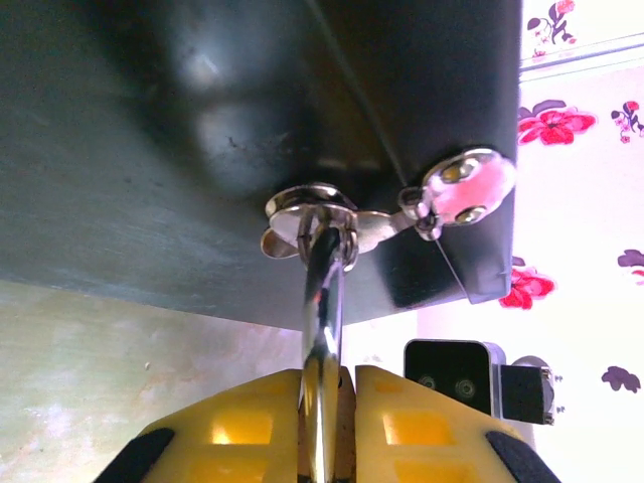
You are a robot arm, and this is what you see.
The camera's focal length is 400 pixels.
Question: Estimate the camera's range to the surface at (446, 137). Report lengths in centimetres.
Answer: Close to 6.1 cm.

Question: Out of the metal hasp at (313, 211) and the surface at (452, 315), which one is the farther away?
Answer: My answer is the surface at (452, 315).

Question: For this image, determine the depth of the silver shackle at (322, 303). Report lengths in centimetres.
Answer: 6.6 cm, roughly.

Question: The surface at (621, 404) or the surface at (322, 423): which one is nearer the camera?
Answer: The nearer one is the surface at (322, 423).

Question: How far away from the viewer does the surface at (616, 294) sit in centimetres?
Answer: Around 55.7 cm.

Question: Please give distance of the silver shackle at (322, 303) from the metal hasp at (313, 211). Report lengths in centimetres.
Answer: Roughly 1.7 cm.

Question: So how far away from us is the surface at (144, 417) in this picture in centimetres?
Answer: Depth: 13.8 cm.

Question: i need the depth for the surface at (568, 23)
Report lengths in centimetres.
Answer: The depth is 59.3 cm.

